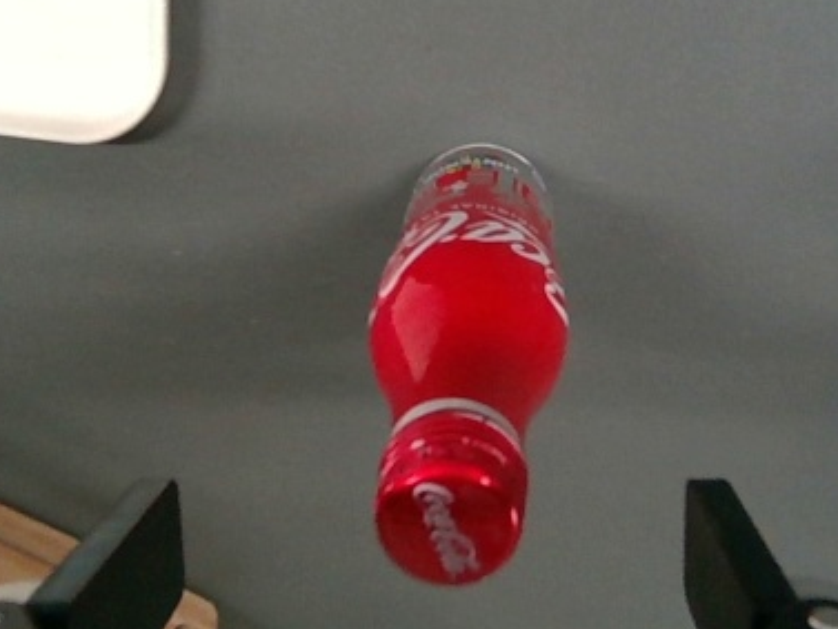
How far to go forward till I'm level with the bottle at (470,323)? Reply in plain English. The fingertips would draw even with the bottle at (470,323) after a forward move of 4.1 centimetres.
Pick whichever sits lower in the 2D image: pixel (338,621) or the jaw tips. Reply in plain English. In the 2D image, pixel (338,621) appears lower than the jaw tips.
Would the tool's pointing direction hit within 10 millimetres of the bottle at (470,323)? Nope
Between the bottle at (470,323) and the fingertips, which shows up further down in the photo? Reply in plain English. The fingertips are further down in the photo.
